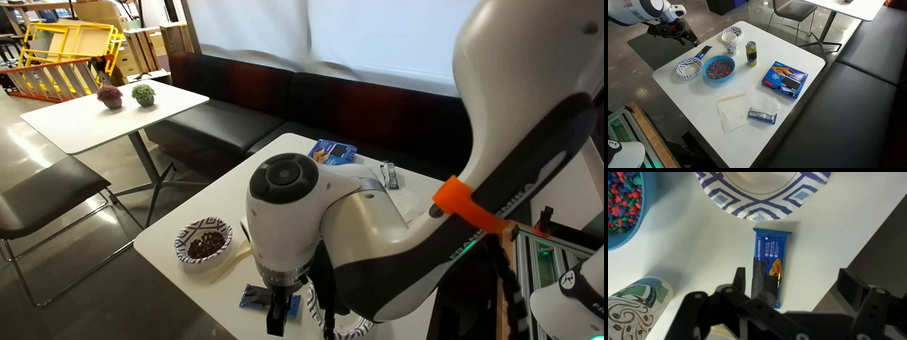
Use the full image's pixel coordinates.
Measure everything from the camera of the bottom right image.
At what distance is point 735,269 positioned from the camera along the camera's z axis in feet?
0.853

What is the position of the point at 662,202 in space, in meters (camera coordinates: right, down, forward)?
(-0.127, -0.071, 0.227)

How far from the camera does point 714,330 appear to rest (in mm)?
317

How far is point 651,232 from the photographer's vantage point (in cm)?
24.7

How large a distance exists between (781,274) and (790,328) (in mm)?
170

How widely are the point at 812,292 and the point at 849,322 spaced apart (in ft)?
0.600

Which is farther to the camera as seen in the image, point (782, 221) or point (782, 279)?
point (782, 279)

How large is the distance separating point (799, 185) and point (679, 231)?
0.562 feet

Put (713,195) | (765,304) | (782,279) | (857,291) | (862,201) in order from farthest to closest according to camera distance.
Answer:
(782,279) → (862,201) → (713,195) → (857,291) → (765,304)

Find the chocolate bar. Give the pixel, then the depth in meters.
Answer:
(771, 244), 0.221 meters

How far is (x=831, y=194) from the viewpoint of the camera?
20.3 centimetres

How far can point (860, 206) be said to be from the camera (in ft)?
0.673

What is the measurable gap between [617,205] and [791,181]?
199 millimetres

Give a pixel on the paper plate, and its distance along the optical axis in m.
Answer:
(760, 209), 0.189 m

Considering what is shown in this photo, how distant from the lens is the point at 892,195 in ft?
0.646

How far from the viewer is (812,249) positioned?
235mm

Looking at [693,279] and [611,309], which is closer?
[611,309]

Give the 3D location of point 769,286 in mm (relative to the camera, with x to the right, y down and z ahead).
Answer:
(16, 43, 251)

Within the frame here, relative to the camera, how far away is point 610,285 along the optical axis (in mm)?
300
